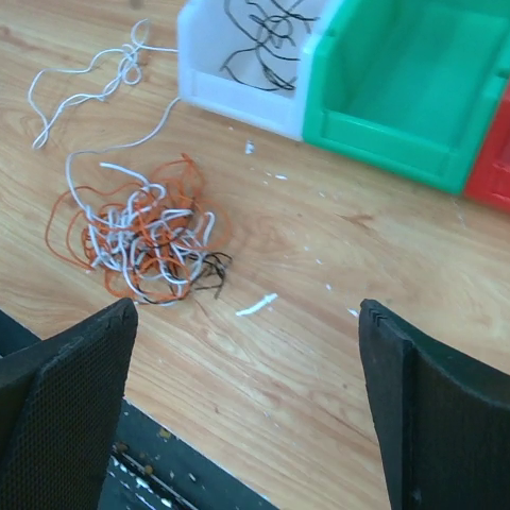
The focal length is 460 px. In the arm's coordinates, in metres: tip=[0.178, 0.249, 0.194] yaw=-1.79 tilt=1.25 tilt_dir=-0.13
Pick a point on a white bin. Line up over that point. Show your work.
White bin: pixel (269, 64)
Where the gripper would land: (329, 374)
Error right in the picture ≈ -0.039 m
Error up in the picture ≈ 0.270 m
Picture right, in the arm's axes = (cos(yaw), sin(yaw)) = (cos(-1.79), sin(-1.79)) = (-0.217, -0.976)
Picture up, in the arm's axes = (-sin(yaw), cos(yaw)) = (0.976, -0.217)
Move = error right * picture right + error up * picture up = -0.039 * (-0.217, -0.976) + 0.270 * (0.976, -0.217) = (0.272, -0.021) m
Goal = tip + move = (0.178, 0.249) + (0.272, -0.021) = (0.450, 0.228) m
Length of the move = sqrt(0.272^2 + (-0.021)^2) = 0.273 m
Lined up to begin with (within 0.02 m)? 0.273 >= 0.02, so no
